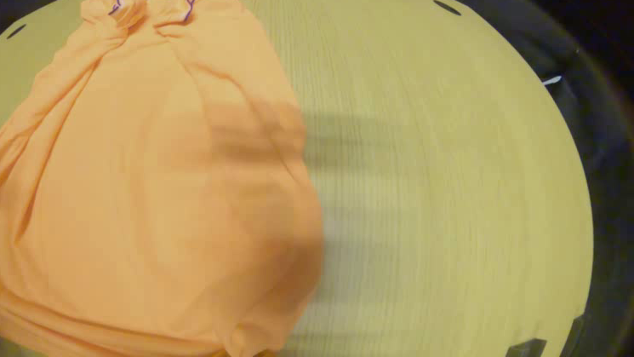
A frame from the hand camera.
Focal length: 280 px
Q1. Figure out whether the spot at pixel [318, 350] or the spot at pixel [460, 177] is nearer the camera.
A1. the spot at pixel [318, 350]

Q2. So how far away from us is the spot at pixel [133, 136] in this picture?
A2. approx. 6.0 in

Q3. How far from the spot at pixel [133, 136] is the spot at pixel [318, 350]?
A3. approx. 7.8 in

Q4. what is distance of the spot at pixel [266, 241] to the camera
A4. approx. 5.6 in

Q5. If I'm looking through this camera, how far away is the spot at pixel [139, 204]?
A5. approx. 5.4 in

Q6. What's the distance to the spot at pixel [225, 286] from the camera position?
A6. approx. 5.0 in

